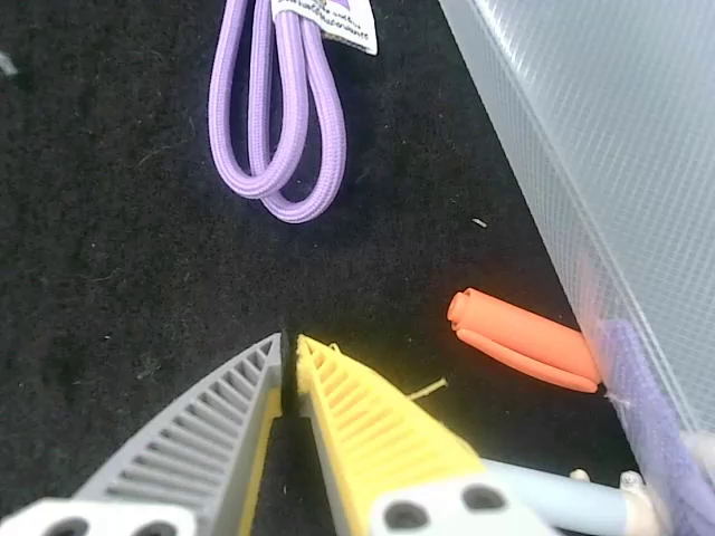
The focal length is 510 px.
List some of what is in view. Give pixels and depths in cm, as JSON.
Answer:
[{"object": "small white tag", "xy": [325, 17], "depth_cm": 13.4}, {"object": "orange pen", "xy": [525, 341], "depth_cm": 12.7}]

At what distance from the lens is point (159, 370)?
0.444 ft

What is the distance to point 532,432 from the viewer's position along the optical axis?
0.135 meters

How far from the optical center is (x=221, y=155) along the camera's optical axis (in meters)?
0.135

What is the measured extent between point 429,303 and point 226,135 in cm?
7.1

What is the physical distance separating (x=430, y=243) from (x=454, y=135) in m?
0.031

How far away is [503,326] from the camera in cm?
12.7

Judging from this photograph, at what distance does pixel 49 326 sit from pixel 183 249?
4.1cm

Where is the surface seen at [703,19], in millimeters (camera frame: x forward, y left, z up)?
(138, -98, 66)

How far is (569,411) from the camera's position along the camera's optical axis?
0.443 feet

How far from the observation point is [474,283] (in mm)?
137

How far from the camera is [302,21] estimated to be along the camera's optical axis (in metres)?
0.133

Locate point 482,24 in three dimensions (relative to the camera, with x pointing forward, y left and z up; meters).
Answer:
(0.138, -0.037, 0.064)

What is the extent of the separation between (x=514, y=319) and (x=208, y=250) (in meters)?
0.082

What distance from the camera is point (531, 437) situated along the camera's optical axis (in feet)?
0.441
